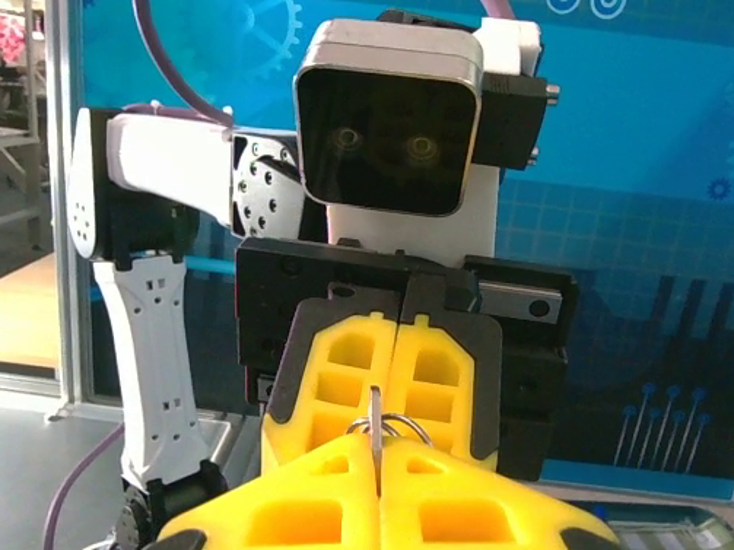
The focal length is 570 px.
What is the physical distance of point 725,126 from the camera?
0.71 meters

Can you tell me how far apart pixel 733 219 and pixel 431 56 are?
77.4 centimetres

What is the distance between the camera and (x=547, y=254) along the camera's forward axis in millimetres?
769

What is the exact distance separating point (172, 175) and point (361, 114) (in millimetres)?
279

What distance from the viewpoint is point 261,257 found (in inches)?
6.57

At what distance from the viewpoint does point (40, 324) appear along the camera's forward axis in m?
1.00

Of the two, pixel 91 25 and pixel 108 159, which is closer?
pixel 108 159

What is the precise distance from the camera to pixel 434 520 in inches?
2.83

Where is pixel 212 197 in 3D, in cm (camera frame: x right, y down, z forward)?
(-9.4, -4.7, 34.7)

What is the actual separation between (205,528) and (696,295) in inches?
33.69

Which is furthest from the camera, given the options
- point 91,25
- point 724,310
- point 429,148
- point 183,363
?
point 724,310

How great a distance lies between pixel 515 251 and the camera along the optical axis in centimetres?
76.9

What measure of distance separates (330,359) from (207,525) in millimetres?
75

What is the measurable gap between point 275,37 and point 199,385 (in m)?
0.51

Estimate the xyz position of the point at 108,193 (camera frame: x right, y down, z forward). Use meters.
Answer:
(-0.199, -0.063, 0.439)

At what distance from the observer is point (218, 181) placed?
0.34m

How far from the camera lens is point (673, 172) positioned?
2.389 ft

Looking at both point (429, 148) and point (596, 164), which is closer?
point (429, 148)

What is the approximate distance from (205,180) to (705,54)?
0.65 m

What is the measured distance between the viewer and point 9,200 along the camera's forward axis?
3691mm

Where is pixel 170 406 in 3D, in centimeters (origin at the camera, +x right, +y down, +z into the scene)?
(-16.9, 11.3, 49.5)

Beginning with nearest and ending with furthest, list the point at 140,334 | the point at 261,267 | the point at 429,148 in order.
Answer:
the point at 429,148 < the point at 261,267 < the point at 140,334

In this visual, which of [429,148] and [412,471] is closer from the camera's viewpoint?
[412,471]
